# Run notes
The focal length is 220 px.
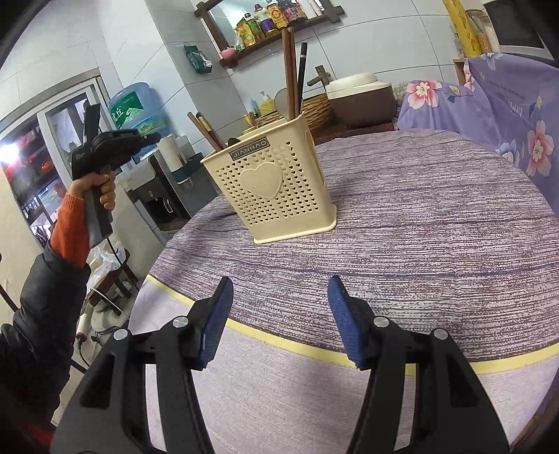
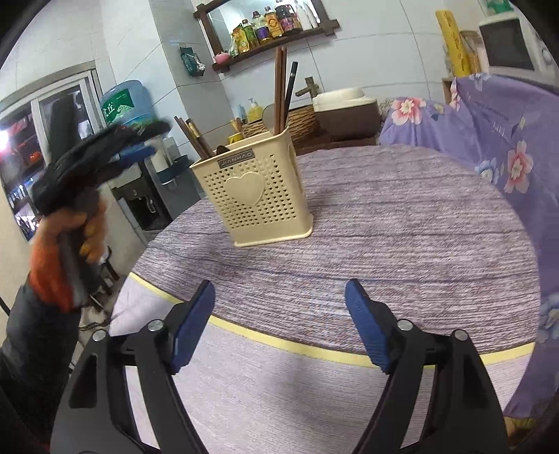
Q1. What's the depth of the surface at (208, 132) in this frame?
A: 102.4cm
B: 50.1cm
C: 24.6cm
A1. A

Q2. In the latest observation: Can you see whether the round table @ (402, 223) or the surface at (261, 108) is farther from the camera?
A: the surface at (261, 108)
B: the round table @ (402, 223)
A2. A

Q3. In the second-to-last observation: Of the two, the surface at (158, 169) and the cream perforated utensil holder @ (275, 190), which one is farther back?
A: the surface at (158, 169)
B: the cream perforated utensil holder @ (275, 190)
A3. A

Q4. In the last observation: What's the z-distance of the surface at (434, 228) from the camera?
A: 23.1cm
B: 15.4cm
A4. A

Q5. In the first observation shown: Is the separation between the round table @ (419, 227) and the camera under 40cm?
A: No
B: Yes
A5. B

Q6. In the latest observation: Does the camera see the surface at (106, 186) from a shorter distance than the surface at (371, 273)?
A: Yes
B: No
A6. B

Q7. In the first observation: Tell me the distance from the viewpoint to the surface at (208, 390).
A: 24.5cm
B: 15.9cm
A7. B

